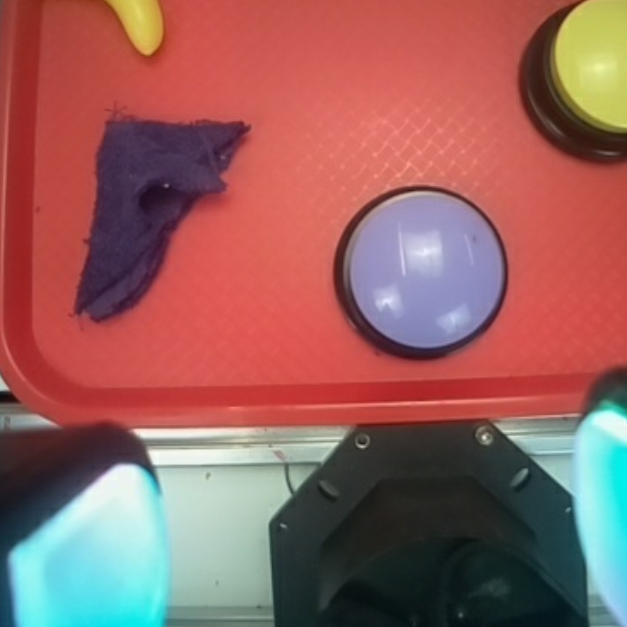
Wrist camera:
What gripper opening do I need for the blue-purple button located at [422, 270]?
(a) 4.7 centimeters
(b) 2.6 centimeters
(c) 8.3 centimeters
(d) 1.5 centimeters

(c) 8.3 centimeters

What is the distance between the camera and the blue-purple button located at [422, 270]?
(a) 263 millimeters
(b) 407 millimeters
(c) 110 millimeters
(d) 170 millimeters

(a) 263 millimeters

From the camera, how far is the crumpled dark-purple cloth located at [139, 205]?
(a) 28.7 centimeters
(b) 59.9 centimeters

(a) 28.7 centimeters

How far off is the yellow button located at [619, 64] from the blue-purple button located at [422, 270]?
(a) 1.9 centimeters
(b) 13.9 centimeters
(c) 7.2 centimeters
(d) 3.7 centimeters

(b) 13.9 centimeters

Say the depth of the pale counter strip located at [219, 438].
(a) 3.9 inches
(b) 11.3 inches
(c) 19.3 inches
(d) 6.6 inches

(b) 11.3 inches

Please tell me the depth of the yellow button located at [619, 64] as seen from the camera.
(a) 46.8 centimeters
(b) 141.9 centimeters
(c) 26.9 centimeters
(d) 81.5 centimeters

(c) 26.9 centimeters

